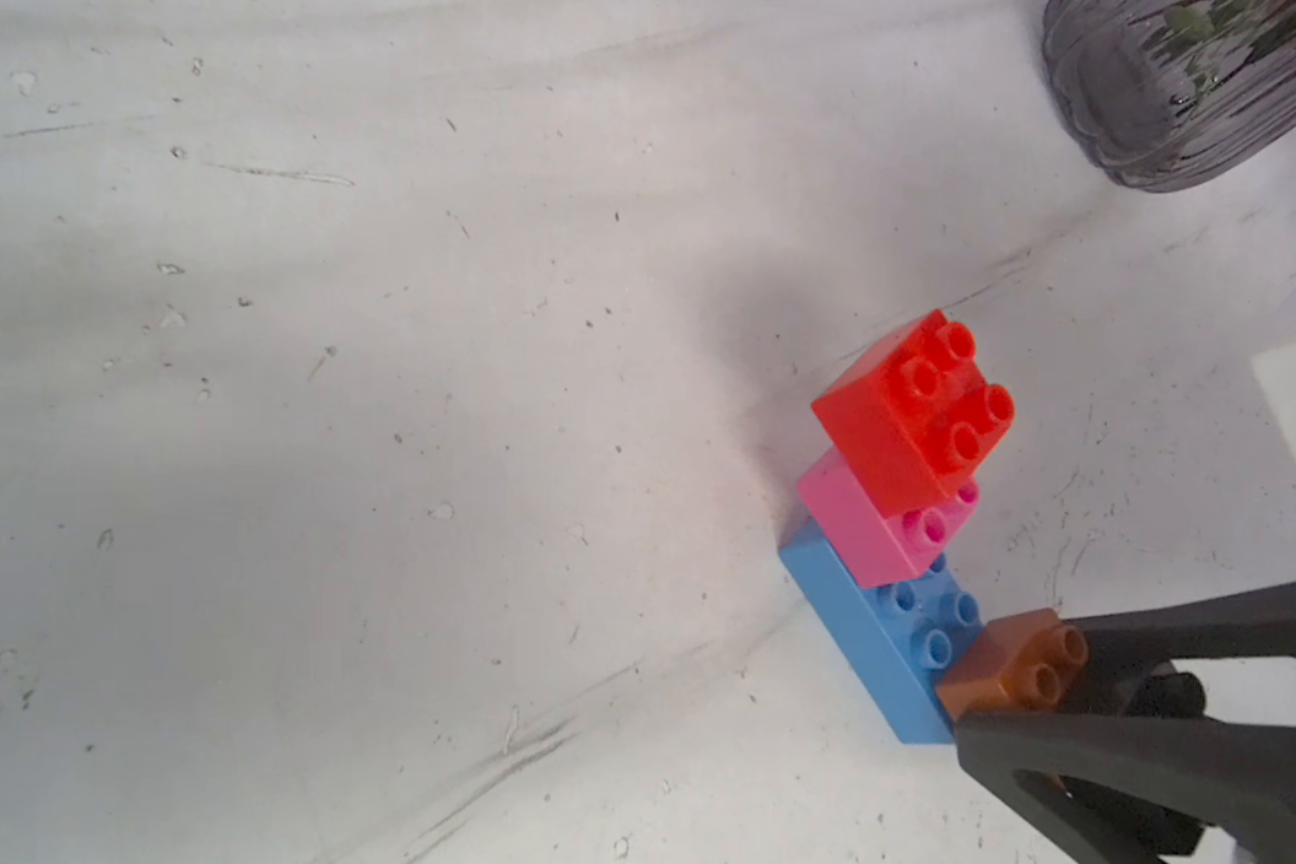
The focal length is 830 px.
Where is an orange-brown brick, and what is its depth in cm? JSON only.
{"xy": [1022, 663], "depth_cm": 20.5}
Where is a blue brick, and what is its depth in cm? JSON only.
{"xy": [900, 627], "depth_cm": 21.8}
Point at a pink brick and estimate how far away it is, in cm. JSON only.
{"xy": [884, 546], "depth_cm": 19.8}
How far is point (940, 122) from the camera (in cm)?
30.6
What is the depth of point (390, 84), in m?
0.209
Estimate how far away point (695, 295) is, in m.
0.237
